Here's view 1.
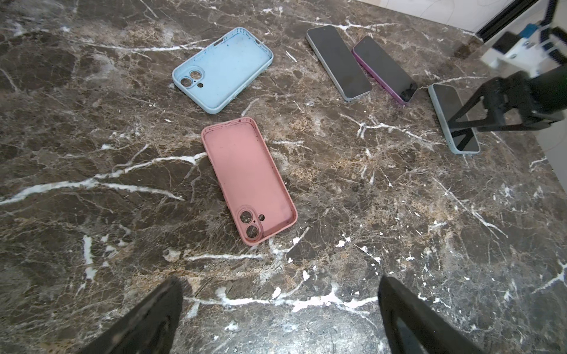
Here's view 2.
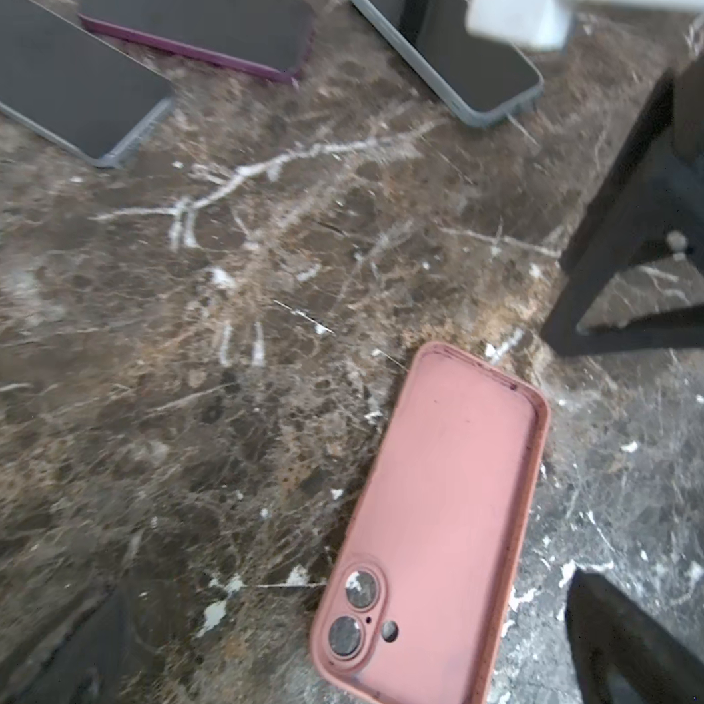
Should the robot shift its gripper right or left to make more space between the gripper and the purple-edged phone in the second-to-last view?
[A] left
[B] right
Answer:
[A]
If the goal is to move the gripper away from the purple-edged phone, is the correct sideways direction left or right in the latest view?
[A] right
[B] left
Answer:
[A]
